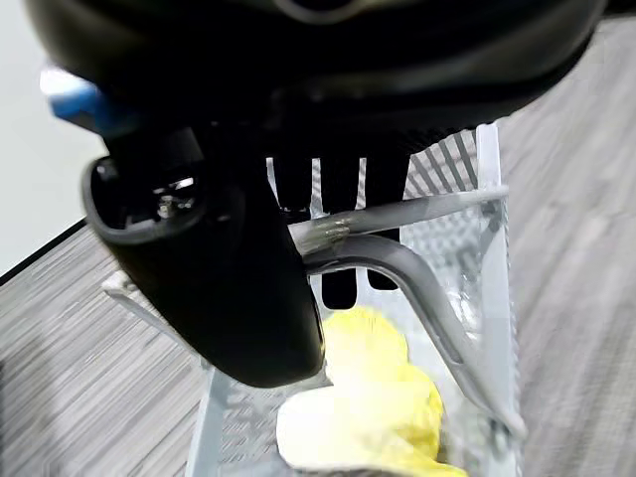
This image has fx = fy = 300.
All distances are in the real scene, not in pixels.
The segment joining the spot at [27, 184] and the spot at [96, 60] has a length of 234.2 centimetres.
The distance from the camera to the spot at [27, 184] comes out to 169.9 centimetres.
The depth at the spot at [626, 271] is 61.8 centimetres.
Ranking the spot at [96, 60] and the spot at [5, 272] by depth, the farther comes out as the spot at [5, 272].
The spot at [159, 308] and the spot at [210, 354] are 1.8 centimetres apart.
